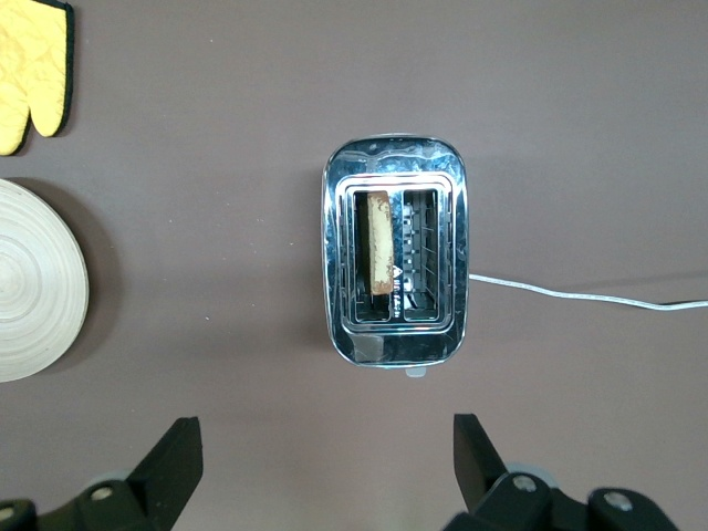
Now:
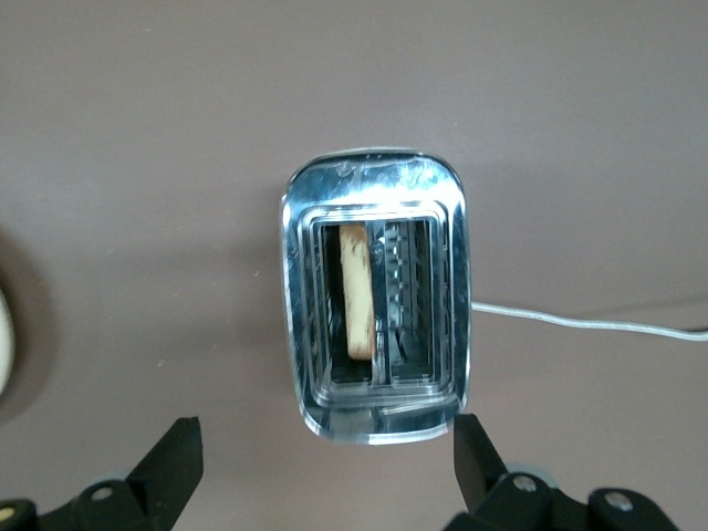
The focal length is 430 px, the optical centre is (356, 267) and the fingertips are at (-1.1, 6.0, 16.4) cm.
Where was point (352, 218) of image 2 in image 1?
[378, 188]
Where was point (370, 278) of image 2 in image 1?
[391, 230]
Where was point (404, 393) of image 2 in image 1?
[415, 326]
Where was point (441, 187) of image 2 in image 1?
[448, 165]
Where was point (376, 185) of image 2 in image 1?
[397, 161]
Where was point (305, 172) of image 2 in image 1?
[343, 150]
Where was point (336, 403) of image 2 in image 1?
[361, 332]
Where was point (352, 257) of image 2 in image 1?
[378, 211]
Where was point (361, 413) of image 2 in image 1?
[380, 339]
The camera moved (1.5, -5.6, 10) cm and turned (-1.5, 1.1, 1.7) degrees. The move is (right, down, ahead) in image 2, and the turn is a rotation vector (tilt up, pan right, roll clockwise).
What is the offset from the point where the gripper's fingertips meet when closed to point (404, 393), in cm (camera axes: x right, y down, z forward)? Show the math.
In image 1: (415, 326)
Lens distortion: small
Corrected for the turn = (415, 326) rotated by (1.5, -1.1, -1.7) degrees = (408, 313)
Disparity in y = 313 - 393 = -80 px
Pixels from centre = 313 - 267 = 46 px
Depth = (focal length * move down - pixels from centre * move ahead) / disparity = (430 * (-5.6) - 46 * 10) / (-80) = (-2408 - 460) / (-80) = -2868 / (-80) = 35.9 cm
Right of the camera = (x - centre x) * depth / focal length = (404 - 356) * 35.9 / 430 = 4.0 cm
Down from the camera = (y - centre y) * depth / focal length = (393 - 267) * 35.9 / 430 = 10.5 cm
Offset = (right, down, depth) - fingertips = (4.0, 10.5, 35.9) - (-1.1, 6.0, 16.4) = (5.1, 4.5, 19.5) cm
Would the fingertips close on that exact spot? no
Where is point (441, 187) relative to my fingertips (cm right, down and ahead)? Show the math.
In image 1: (448, 165)
Lens distortion: small
Corrected for the turn = (448, 165) rotated by (1.5, -1.1, -1.7) degrees = (437, 151)
Disparity in y = 151 - 187 = -36 px
Pixels from centre = 151 - 267 = -116 px
Depth = (focal length * move down - pixels from centre * move ahead) / disparity = (430 * (-5.6) - (-116) * 10) / (-36) = (-2408 - (-1160)) / (-36) = -1248 / (-36) = 34.7 cm
Right of the camera = (x - centre x) * depth / focal length = (441 - 356) * 34.7 / 430 = 6.9 cm
Down from the camera = (y - centre y) * depth / focal length = (187 - 267) * 34.7 / 430 = -6.5 cm
Offset = (right, down, depth) - fingertips = (6.9, -6.5, 34.7) - (-1.1, 6.0, 16.4) = (8.0, -12.5, 18.3) cm
Would the fingertips close on that exact spot? no
